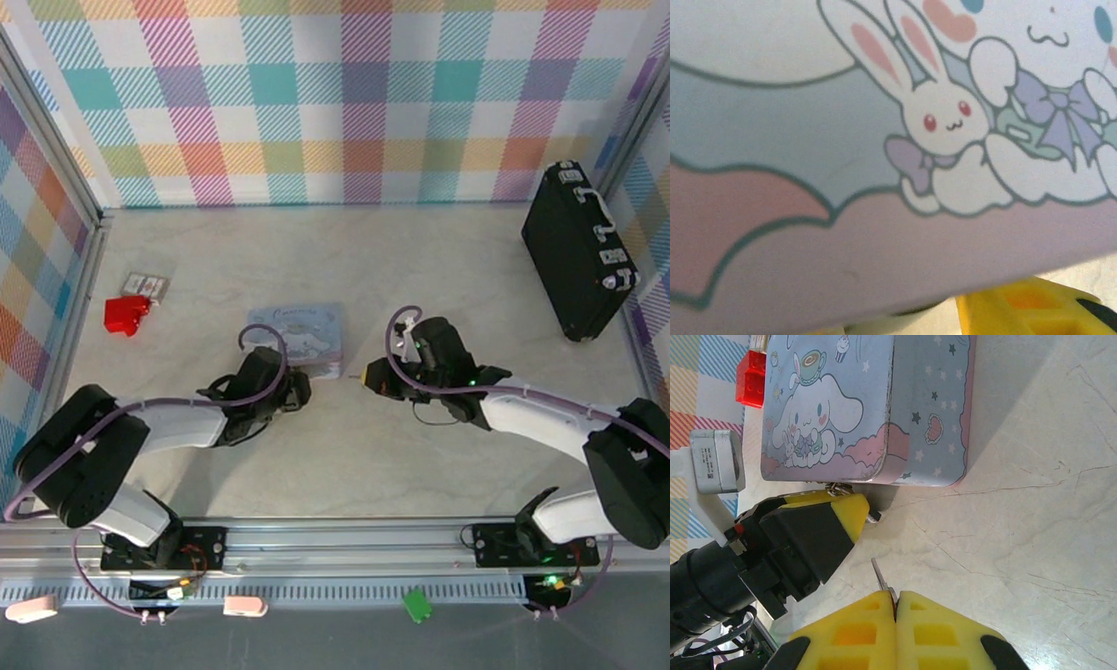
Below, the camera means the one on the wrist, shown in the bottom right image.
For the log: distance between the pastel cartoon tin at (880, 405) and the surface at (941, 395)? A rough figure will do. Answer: 4 cm
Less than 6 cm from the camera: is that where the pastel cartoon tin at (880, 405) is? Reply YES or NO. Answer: NO
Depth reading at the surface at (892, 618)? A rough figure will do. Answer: 7 cm
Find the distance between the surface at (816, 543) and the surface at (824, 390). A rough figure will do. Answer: 10 cm
